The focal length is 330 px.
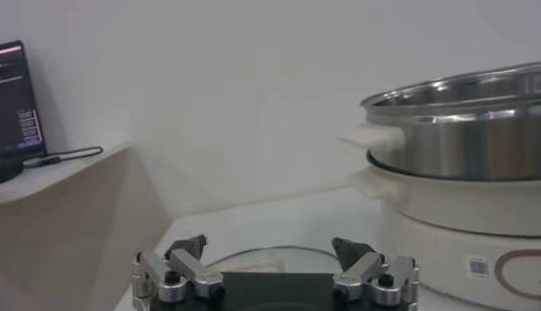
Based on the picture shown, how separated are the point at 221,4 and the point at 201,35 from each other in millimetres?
76

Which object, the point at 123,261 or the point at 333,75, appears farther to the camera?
the point at 123,261

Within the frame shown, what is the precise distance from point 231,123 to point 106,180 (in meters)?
0.326

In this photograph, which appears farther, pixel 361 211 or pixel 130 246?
pixel 130 246

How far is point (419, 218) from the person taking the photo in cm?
34.9

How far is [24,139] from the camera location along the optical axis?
69.1cm

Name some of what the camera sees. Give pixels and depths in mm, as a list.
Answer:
- steamer (473, 128): 285 mm

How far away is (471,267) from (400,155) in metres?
0.130

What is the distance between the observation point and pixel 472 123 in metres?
0.285

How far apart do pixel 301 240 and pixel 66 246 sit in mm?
610

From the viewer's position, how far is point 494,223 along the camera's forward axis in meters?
0.302

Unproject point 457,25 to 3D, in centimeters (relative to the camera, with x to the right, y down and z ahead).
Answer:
(38.8, -27.0, 69.7)

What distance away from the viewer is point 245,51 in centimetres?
70.6

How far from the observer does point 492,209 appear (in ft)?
0.978

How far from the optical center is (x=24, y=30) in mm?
692

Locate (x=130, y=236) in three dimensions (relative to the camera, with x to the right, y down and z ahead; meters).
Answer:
(-0.344, 0.199, 0.775)

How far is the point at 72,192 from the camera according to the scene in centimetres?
75.1

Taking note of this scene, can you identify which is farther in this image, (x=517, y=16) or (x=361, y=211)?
(x=517, y=16)
